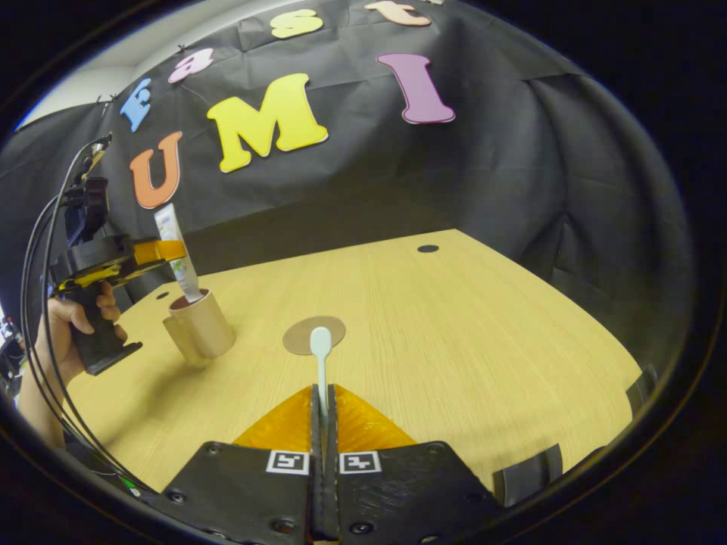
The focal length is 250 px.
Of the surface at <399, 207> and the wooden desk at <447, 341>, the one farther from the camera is the surface at <399, 207>.
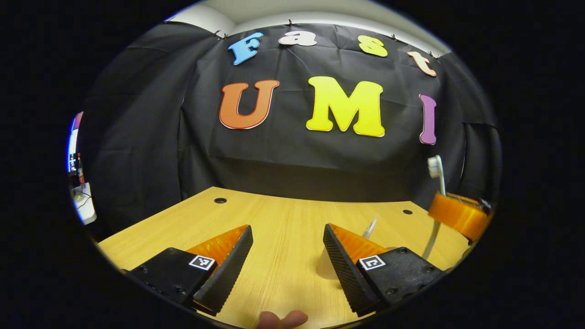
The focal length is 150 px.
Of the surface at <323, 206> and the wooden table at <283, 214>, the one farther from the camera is the surface at <323, 206>.
